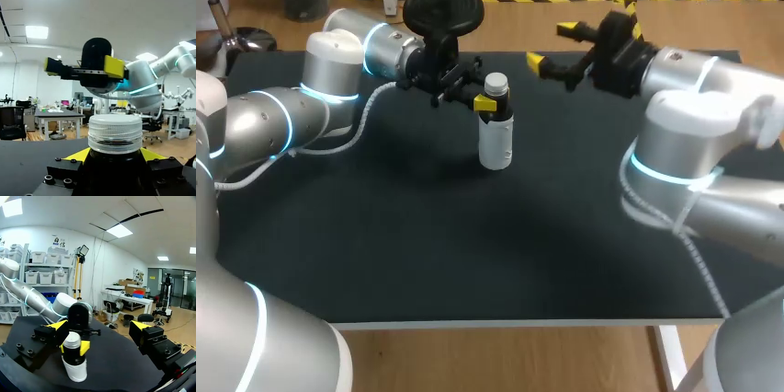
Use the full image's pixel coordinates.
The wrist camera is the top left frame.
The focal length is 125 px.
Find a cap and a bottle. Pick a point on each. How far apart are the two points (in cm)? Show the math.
Cap: pixel (115, 133), depth ≈ 8.7 cm
Bottle: pixel (114, 190), depth ≈ 7.6 cm
Offset across the image ≈ 4.5 cm
Depth offset = 8.7 - 7.6 = 1.1 cm
Total distance = √(offset across the image² + depth offset²) = √(4.5² + 1.1²) = 4.6 cm
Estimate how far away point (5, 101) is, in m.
1.879
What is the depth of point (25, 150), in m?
0.416
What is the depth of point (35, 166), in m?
0.315
